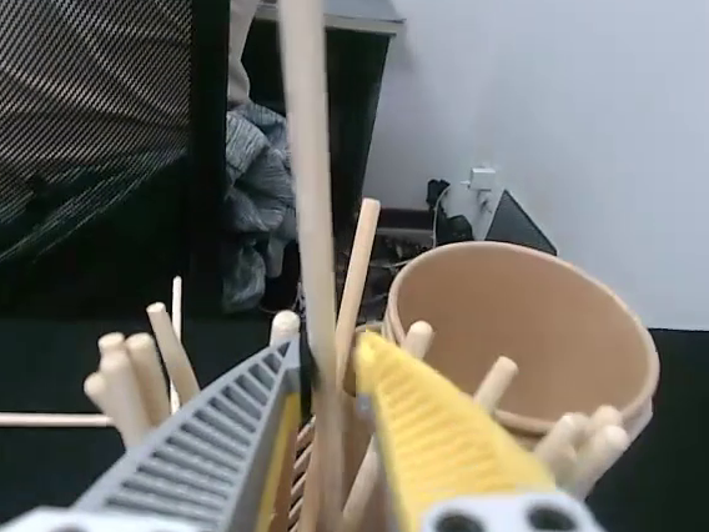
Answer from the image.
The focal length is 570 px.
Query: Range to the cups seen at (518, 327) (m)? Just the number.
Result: 0.208
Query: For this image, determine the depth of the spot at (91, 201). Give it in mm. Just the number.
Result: 563
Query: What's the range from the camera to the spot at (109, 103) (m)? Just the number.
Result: 0.498
